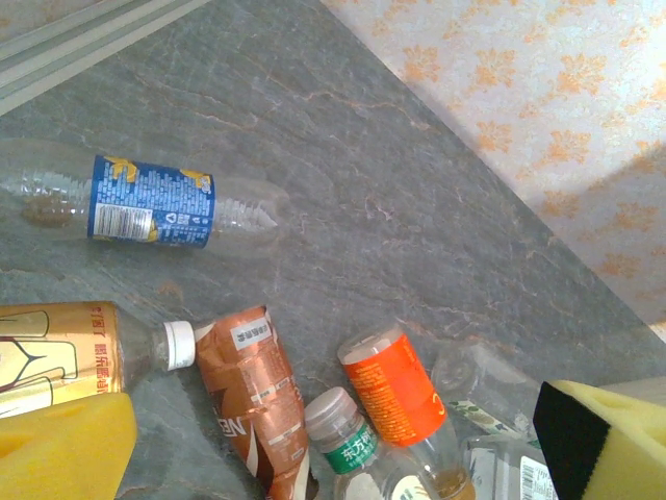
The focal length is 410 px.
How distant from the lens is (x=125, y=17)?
39.8cm

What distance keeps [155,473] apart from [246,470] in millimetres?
61

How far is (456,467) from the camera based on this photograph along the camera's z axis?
33.2 cm

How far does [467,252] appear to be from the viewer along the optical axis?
50.5 cm

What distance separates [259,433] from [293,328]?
106 millimetres

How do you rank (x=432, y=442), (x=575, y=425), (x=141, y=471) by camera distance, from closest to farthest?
(x=575, y=425) < (x=141, y=471) < (x=432, y=442)

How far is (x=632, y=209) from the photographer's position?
1.815 feet

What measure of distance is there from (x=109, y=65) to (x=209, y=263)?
19.6 cm

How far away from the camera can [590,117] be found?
498 mm

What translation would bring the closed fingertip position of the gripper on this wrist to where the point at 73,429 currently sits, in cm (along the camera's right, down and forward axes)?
(-4.9, -0.1, -1.8)

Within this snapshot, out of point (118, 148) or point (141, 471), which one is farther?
point (118, 148)

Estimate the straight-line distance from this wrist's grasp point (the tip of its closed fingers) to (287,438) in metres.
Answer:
0.193

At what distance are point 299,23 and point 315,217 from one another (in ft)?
0.873

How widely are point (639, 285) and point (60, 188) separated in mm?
758

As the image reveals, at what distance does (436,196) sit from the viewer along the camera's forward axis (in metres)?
0.514

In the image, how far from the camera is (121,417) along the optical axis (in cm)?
9.0

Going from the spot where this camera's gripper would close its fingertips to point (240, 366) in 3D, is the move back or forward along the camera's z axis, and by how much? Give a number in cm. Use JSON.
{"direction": "forward", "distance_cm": 16.4}

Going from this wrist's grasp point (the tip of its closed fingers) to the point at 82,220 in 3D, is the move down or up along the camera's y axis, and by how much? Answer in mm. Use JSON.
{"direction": "up", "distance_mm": 54}

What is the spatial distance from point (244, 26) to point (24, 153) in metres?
0.293

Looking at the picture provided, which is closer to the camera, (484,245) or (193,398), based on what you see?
(193,398)

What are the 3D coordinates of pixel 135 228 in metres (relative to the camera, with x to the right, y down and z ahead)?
(-0.128, -0.015, 0.271)

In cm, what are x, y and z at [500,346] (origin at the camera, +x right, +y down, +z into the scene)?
(20.0, 11.1, 47.3)

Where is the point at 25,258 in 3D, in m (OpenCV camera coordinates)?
(-0.202, 0.005, 0.270)

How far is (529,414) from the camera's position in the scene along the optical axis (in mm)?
385

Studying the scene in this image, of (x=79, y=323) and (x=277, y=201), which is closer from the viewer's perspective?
(x=79, y=323)

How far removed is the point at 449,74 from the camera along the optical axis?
0.537 meters

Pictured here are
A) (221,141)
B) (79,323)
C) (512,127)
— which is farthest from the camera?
(512,127)
